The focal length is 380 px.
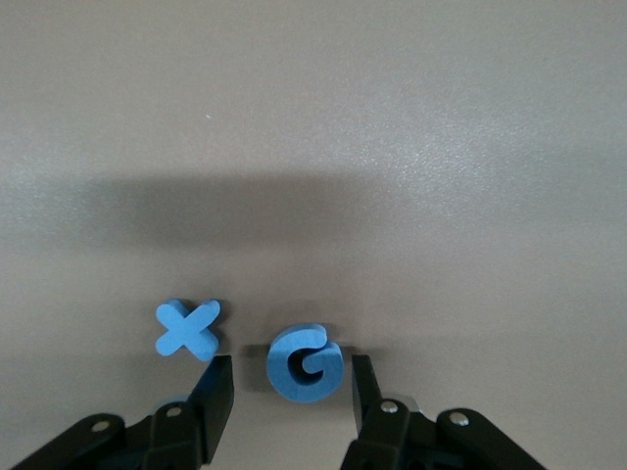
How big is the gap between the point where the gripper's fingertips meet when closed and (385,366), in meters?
0.041

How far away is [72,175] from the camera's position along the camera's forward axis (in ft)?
0.510

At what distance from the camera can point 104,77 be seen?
15.0cm

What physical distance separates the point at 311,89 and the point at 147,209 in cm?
8.3

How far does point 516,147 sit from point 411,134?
42mm

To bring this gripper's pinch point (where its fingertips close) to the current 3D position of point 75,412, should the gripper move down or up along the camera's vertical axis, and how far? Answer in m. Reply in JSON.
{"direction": "down", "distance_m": 0.019}

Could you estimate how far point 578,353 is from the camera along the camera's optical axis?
0.518 ft

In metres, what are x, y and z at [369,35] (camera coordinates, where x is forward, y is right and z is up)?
(0.146, 0.021, 0.078)

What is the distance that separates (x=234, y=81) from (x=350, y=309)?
10.3 cm

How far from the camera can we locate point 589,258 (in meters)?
0.153

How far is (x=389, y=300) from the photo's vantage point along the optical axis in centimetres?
15.8

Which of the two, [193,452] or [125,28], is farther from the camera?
[125,28]

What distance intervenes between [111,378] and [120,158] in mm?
96

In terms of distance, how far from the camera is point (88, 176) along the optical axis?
0.510ft

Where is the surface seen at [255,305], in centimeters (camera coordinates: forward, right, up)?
(16.0, -2.6, -2.9)

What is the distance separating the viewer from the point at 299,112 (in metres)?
0.150

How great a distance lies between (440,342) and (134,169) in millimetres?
146

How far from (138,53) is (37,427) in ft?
0.555

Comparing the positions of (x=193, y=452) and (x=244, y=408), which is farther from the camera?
(x=244, y=408)

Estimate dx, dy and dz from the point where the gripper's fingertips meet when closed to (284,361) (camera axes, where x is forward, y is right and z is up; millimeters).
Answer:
(-7, -2, 8)

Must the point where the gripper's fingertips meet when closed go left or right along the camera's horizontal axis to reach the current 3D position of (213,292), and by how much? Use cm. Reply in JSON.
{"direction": "left", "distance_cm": 3.3}

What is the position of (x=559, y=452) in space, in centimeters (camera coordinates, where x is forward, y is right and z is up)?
(16.4, 10.6, -9.4)

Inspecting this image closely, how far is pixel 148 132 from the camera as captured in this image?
15.3 centimetres

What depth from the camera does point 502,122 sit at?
5.82 inches

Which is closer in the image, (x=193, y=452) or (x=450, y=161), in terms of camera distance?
(x=193, y=452)
